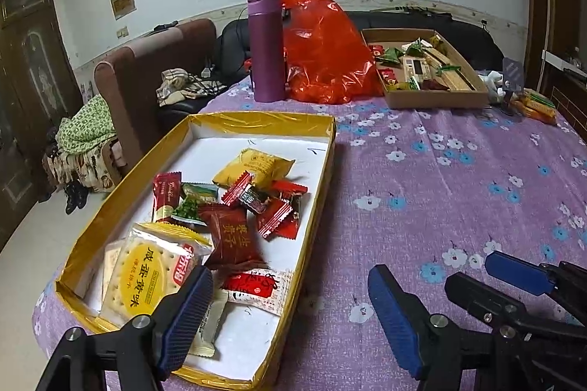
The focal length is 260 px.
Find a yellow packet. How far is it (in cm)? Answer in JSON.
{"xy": [256, 168], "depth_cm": 26.3}
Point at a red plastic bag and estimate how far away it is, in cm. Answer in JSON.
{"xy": [327, 58], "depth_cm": 40.7}
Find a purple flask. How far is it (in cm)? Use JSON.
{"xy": [266, 46], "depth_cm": 40.0}
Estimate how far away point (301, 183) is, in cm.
28.5
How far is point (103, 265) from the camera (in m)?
0.220
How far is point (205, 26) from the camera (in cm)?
146.8
